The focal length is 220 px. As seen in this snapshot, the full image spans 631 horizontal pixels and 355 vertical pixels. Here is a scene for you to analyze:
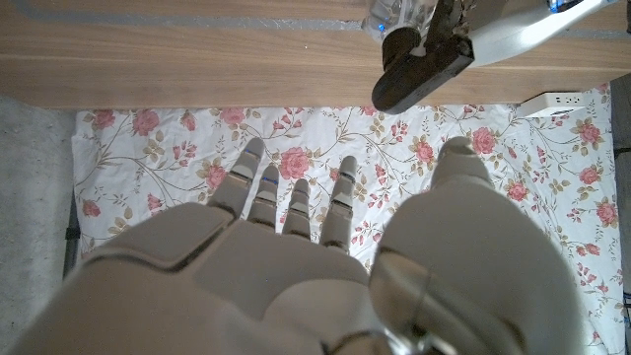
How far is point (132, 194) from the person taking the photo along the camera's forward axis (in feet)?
1.69

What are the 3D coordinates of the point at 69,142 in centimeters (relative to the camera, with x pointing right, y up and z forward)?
(-59.5, 9.4, 52.1)

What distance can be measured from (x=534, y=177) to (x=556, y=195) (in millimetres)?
96

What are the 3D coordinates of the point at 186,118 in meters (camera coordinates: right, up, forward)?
(-0.333, 0.154, 0.550)

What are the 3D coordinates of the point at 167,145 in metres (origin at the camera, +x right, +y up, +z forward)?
(-0.375, 0.090, 0.538)

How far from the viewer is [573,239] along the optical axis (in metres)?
0.72

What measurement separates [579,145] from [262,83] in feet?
3.44

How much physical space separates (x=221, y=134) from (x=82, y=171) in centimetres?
31.2

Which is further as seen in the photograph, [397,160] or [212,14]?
[397,160]

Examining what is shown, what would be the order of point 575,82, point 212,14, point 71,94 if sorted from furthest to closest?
1. point 575,82
2. point 71,94
3. point 212,14

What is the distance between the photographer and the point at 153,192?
0.53 metres

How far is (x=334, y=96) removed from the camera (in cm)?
55.3

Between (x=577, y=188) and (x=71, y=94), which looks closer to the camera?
(x=71, y=94)

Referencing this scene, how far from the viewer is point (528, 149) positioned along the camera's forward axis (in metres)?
0.72

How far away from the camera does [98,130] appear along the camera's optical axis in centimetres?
51.5

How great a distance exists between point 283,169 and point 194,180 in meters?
0.22

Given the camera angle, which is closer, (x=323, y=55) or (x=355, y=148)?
(x=323, y=55)

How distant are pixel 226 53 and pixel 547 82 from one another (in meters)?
0.82

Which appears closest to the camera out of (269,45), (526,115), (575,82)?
(269,45)

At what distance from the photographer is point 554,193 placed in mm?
725

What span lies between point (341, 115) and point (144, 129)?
1.636ft

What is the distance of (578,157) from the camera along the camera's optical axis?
0.74 meters

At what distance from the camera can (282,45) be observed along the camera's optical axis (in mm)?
375
